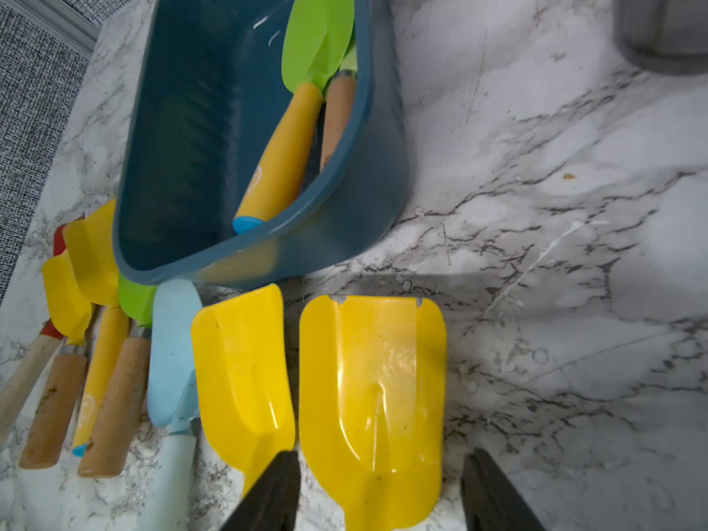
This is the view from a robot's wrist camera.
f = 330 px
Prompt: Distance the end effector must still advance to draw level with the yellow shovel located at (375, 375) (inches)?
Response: 1.8

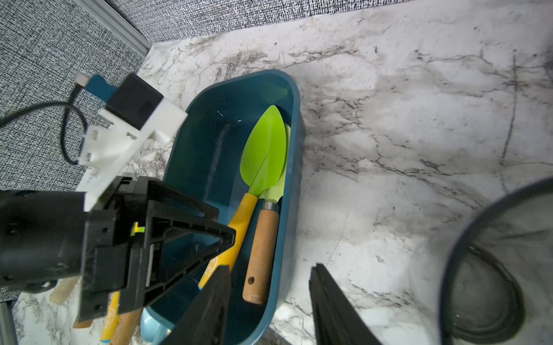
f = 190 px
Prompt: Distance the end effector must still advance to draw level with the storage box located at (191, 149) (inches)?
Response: 7.1

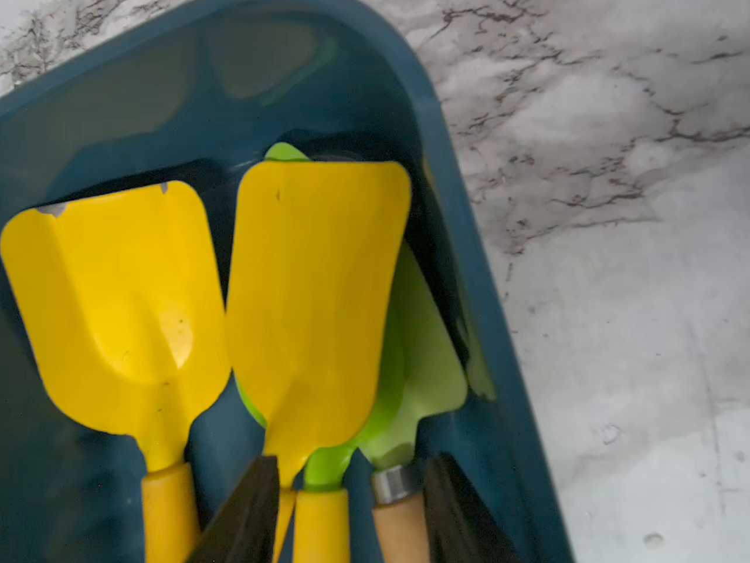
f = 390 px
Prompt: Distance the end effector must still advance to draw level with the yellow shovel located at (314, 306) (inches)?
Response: 1.4

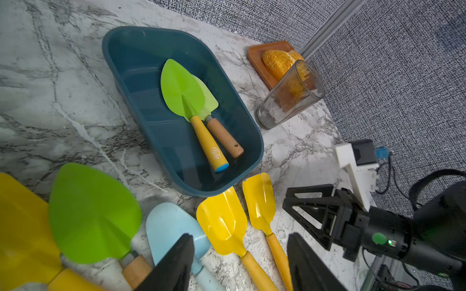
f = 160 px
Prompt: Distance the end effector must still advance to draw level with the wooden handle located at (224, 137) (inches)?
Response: 7.8

